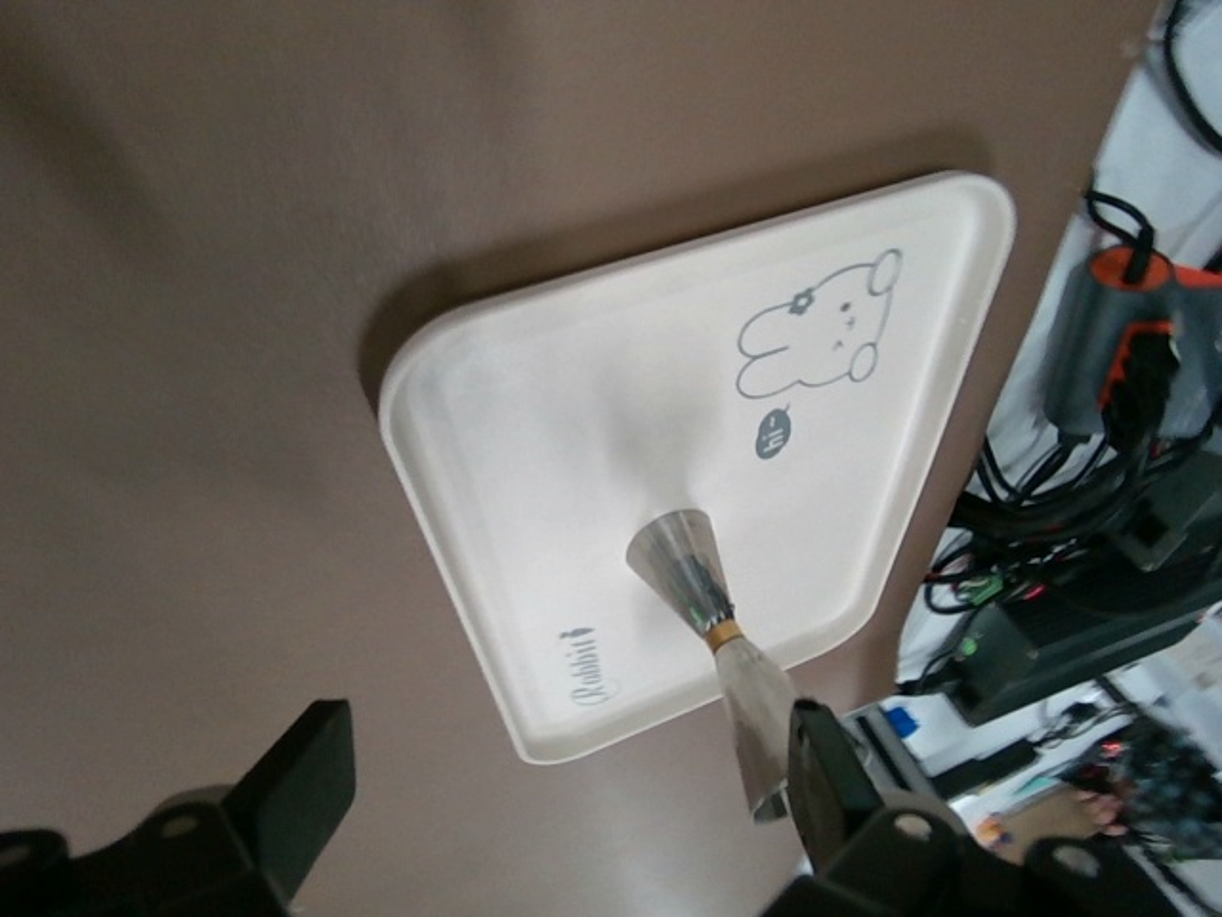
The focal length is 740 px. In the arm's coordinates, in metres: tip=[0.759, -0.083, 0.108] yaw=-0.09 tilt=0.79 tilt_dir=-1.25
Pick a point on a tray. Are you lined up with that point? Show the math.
Tray: pixel (516, 419)
Where the gripper would land if it went straight down: (452, 442)
Error right in the picture ~ 0.021 m
Error up in the picture ~ 0.002 m
Picture right, in the arm's axes = (cos(yaw), sin(yaw)) = (cos(-0.09), sin(-0.09)) = (0.996, -0.090)
Picture up, in the arm's axes = (-sin(yaw), cos(yaw)) = (0.090, 0.996)
Move = error right * picture right + error up * picture up = 0.021 * (0.996, -0.090) + 0.002 * (0.090, 0.996) = (0.021, 0.000) m
Target = tip + move = (0.759, -0.083) + (0.021, 0.000) = (0.780, -0.083) m
Distance to move = sqrt(0.021**2 + 0.000**2) = 0.021 m
Lined up (within 0.02 m)? 0.021 >= 0.02, so no
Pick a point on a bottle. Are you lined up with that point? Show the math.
Bottle: pixel (713, 621)
Where the gripper would land if it went straight down: (452, 442)
Error right in the picture ~ 0.076 m
Error up in the picture ~ -0.088 m
Picture right, in the arm's axes = (cos(yaw), sin(yaw)) = (cos(-0.09), sin(-0.09)) = (0.996, -0.090)
Picture up, in the arm's axes = (-sin(yaw), cos(yaw)) = (0.090, 0.996)
Move = error right * picture right + error up * picture up = 0.076 * (0.996, -0.090) + (-0.088) * (0.090, 0.996) = (0.068, -0.094) m
Target = tip + move = (0.759, -0.083) + (0.068, -0.094) = (0.827, -0.177) m
Distance to move = sqrt(0.068**2 + (-0.094)**2) = 0.116 m
Lined up (within 0.02 m)? 0.116 >= 0.02, so no
